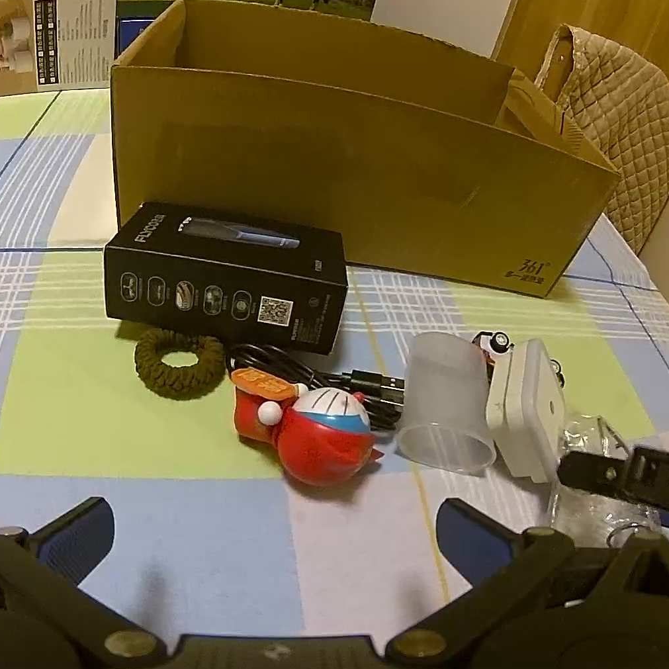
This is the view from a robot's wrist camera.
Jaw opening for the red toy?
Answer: Around 40 mm.
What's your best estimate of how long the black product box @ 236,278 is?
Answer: Around 126 mm.
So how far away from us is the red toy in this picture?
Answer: Around 211 mm.
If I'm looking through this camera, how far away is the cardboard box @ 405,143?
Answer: Around 257 mm.
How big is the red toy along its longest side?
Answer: Around 66 mm.
